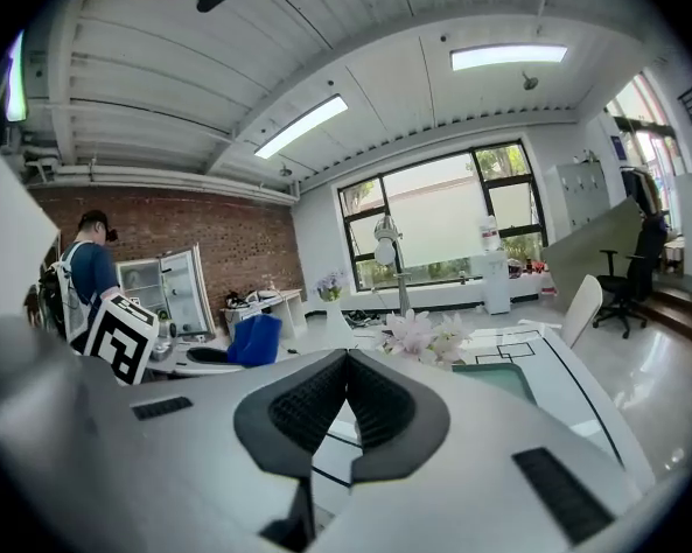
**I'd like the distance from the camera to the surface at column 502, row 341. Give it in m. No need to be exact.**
0.39 m

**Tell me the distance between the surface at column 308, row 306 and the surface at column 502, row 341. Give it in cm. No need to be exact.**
344 cm

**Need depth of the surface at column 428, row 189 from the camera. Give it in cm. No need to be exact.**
248 cm

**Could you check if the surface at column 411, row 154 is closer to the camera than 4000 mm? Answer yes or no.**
yes

